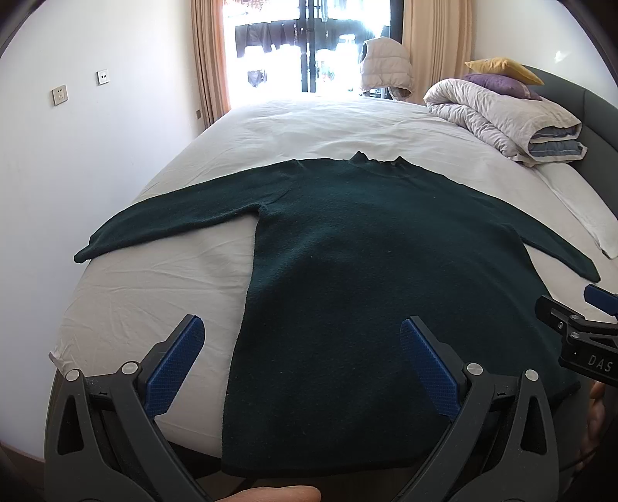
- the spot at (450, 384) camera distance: 0.060m
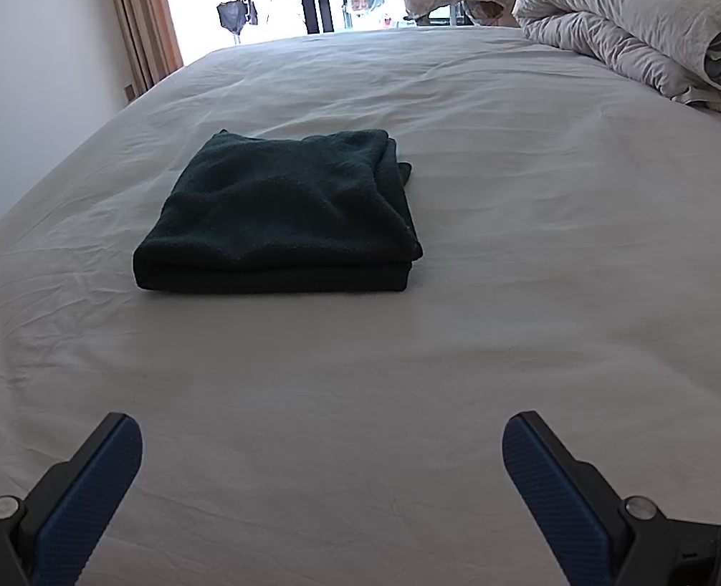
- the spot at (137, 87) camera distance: 2.086m
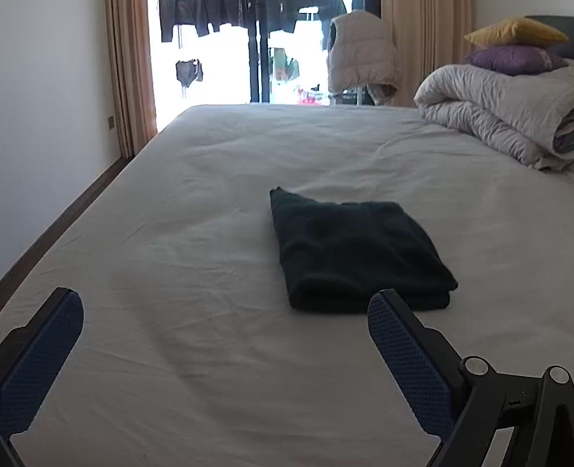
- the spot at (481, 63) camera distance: 1.231m
